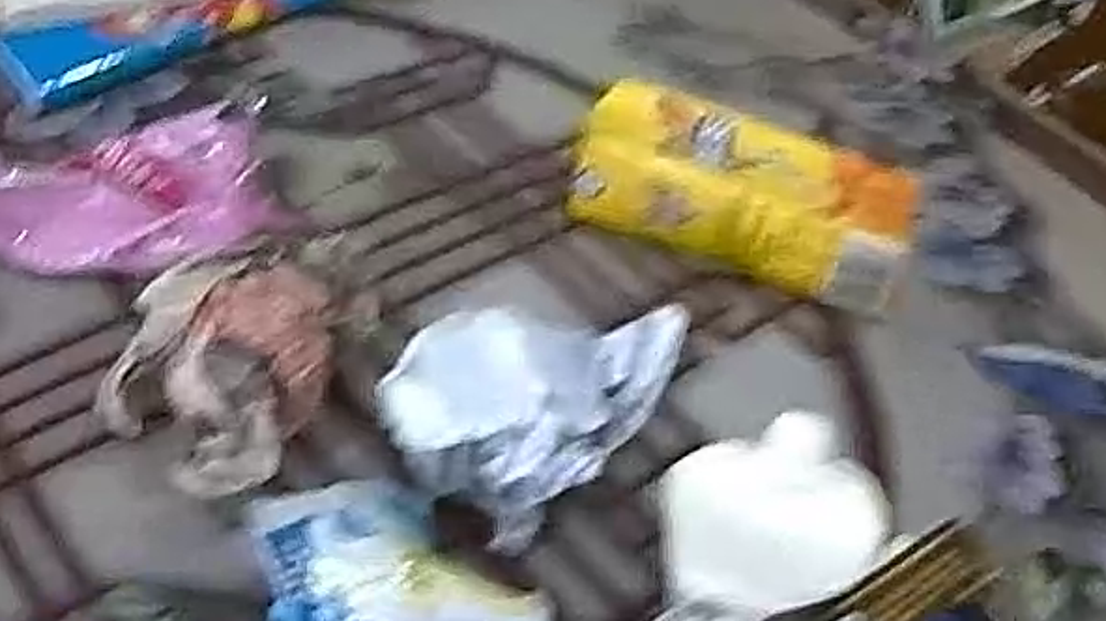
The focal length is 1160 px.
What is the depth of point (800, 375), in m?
0.41
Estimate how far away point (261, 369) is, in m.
0.31
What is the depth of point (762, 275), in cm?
43.7
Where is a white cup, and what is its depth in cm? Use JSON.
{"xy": [777, 530], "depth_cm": 25.0}
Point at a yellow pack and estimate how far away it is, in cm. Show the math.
Pixel: (740, 193)
Endpoints: (574, 136), (906, 253)
Size in the image = sqrt((906 - 574)**2 + (253 - 136)**2) = 352 px
True size ~ 13.4 cm
Distance from the camera = focal length * true size / size in the image = 1160 * 13.4 / 352 = 44.2 cm
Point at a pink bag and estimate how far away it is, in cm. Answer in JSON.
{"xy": [85, 193], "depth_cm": 38.0}
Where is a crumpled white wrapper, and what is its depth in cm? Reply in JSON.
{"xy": [534, 399], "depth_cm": 31.0}
